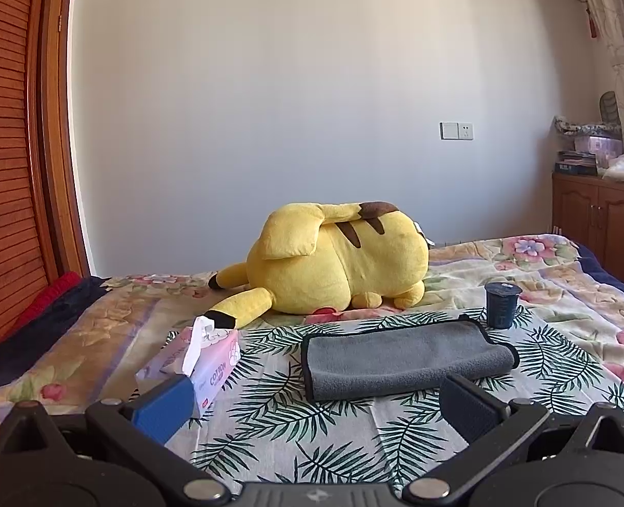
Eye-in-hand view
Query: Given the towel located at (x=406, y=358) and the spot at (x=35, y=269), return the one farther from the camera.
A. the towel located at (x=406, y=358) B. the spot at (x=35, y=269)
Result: B. the spot at (x=35, y=269)
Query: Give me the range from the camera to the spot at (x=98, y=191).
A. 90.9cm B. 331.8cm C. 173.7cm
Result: C. 173.7cm
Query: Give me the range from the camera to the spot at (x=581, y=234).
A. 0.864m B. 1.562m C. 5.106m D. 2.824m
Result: B. 1.562m
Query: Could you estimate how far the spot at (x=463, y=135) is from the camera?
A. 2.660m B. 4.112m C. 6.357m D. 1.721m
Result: D. 1.721m
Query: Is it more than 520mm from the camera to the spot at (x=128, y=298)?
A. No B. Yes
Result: B. Yes
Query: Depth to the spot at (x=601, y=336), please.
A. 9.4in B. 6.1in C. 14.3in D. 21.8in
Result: D. 21.8in
